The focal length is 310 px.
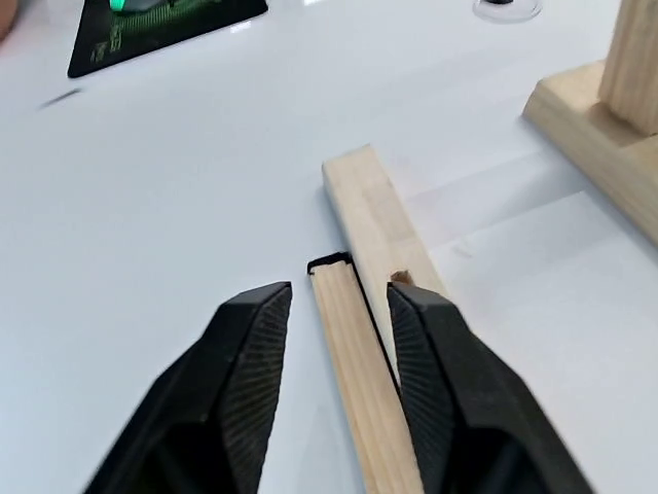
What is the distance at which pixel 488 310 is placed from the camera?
0.156 m

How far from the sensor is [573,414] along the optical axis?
5.14 inches

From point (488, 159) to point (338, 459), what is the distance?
0.634 ft

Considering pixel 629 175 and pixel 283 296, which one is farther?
pixel 629 175

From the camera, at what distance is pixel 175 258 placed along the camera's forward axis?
0.199 m

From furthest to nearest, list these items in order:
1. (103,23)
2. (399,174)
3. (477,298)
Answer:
(103,23) > (399,174) > (477,298)

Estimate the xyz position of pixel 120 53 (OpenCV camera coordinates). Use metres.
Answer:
(-0.238, -0.241, 0.344)

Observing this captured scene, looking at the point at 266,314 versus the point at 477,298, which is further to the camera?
the point at 477,298

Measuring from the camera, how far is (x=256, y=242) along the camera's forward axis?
196 millimetres

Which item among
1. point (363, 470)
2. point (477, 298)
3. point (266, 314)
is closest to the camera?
point (266, 314)

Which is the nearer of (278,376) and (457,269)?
(278,376)

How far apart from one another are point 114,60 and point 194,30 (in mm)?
93

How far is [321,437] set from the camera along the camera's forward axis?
14.0cm

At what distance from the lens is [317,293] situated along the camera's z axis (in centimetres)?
16.3

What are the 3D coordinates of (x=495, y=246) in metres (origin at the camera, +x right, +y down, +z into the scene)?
(0.088, -0.013, 0.172)

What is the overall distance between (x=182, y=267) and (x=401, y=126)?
18.0 cm

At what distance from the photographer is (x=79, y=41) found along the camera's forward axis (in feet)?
1.240

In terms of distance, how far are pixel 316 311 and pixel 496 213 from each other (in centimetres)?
11.8

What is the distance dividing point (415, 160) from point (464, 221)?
58mm

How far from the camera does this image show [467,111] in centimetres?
22.4

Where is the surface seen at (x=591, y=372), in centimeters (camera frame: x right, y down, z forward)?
(11.3, 4.5, 13.7)

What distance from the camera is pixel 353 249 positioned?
164 mm

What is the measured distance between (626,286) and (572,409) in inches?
2.71
